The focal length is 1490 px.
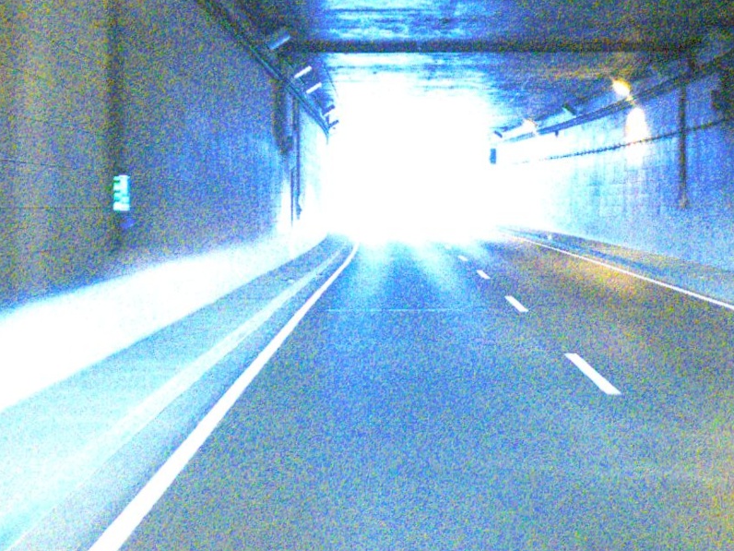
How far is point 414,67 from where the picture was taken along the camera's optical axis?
36869 mm

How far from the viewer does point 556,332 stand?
17.6 meters

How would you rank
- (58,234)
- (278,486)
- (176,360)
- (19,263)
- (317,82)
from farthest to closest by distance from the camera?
(317,82) → (176,360) → (58,234) → (19,263) → (278,486)

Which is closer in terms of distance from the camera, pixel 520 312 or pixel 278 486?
pixel 278 486

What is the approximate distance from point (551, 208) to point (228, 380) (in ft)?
152

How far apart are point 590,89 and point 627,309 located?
952 inches

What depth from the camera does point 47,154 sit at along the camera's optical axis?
11.0 m

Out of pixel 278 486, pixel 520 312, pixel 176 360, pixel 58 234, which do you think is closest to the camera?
pixel 278 486

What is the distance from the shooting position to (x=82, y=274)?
40.0 feet

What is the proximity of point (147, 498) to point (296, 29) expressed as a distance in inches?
839

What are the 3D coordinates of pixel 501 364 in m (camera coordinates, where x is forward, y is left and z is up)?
(14.20, -1.28, -0.80)

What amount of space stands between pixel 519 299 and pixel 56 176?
1306cm

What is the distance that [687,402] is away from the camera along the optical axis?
11.4 meters

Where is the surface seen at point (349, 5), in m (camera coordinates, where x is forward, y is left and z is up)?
(25.11, 0.31, 4.35)

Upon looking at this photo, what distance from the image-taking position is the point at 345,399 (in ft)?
38.7

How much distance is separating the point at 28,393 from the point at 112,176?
3.47m

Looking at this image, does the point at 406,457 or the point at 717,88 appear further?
the point at 717,88

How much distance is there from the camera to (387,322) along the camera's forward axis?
1910 centimetres

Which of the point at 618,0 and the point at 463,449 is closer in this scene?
the point at 463,449

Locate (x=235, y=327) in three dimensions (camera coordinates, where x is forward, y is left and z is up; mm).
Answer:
(16724, 1460, -542)

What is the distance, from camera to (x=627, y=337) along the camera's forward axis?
16897mm

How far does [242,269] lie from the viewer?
79.7 feet

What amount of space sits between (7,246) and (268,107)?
19.3 meters
